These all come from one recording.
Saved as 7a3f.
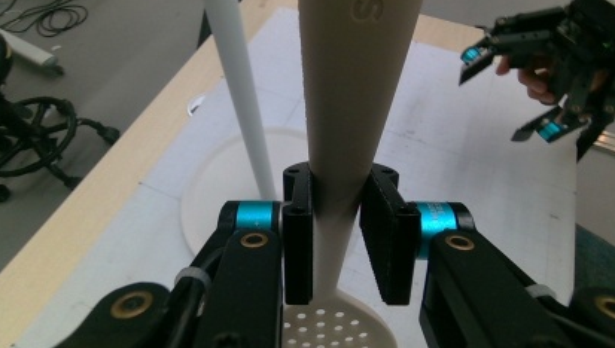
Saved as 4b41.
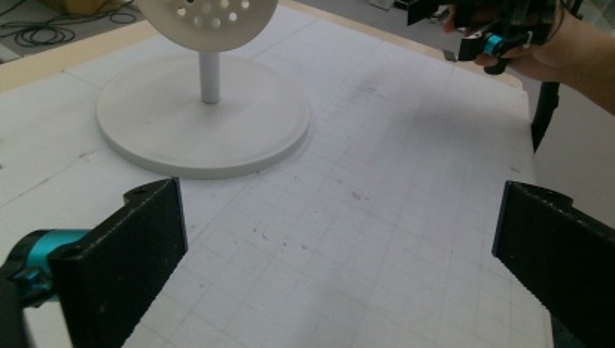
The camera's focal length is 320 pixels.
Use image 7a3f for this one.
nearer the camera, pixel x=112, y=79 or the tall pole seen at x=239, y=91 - The tall pole seen at x=239, y=91
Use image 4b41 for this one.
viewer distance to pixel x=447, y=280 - 240 millimeters
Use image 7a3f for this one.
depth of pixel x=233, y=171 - 397 millimeters
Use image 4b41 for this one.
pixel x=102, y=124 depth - 278 millimeters
